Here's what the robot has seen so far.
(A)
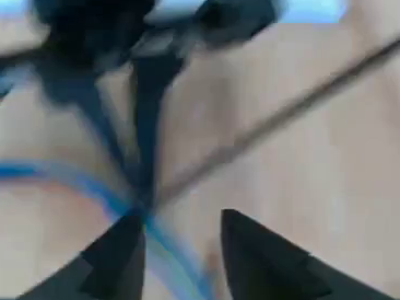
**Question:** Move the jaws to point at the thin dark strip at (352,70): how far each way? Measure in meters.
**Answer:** 0.13 metres right, 0.03 metres up

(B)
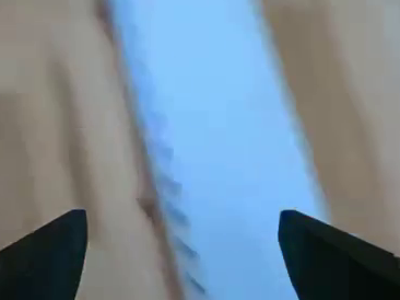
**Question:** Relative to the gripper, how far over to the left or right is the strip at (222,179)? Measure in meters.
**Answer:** 0.02 metres right

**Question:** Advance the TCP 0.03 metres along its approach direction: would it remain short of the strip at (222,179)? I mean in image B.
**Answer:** yes

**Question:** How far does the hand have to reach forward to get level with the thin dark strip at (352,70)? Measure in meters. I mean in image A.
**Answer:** 0.15 metres

